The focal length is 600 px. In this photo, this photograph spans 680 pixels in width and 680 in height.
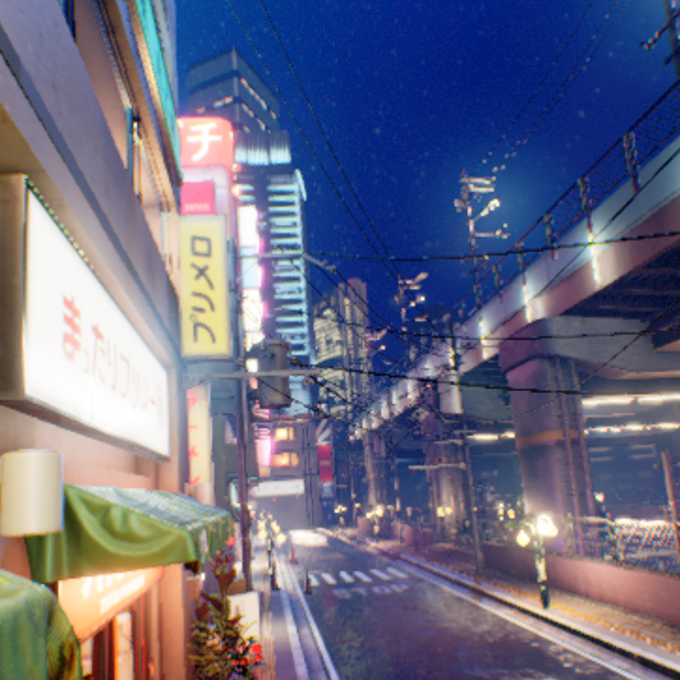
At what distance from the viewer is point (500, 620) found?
50.3ft

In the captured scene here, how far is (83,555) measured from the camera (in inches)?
137

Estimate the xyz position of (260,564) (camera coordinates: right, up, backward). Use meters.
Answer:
(-4.23, -11.82, -30.31)

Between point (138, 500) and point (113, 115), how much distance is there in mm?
5466

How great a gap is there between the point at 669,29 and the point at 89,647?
800 inches

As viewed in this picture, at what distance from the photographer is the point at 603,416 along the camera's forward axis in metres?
37.9

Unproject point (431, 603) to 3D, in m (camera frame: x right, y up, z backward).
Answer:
(2.81, -8.27, -18.15)

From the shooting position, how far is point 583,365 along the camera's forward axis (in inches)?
900

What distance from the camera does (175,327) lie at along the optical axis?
922cm

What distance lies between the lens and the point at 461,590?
790 inches

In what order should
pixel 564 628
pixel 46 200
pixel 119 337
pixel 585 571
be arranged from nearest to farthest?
pixel 46 200, pixel 119 337, pixel 564 628, pixel 585 571

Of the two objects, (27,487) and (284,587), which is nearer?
(27,487)

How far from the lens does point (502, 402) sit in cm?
3630

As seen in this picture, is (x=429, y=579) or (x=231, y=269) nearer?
(x=231, y=269)

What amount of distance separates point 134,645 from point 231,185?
4388cm

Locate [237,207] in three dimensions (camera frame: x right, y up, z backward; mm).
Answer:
(-8132, 10110, -47879)

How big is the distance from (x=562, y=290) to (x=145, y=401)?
61.6 feet

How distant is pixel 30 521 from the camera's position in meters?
2.80

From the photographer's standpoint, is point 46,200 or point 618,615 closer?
point 46,200

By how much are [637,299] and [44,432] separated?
21685 millimetres

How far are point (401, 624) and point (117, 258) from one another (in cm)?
1365

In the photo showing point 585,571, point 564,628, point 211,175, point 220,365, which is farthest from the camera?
point 211,175

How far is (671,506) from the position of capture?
1630cm
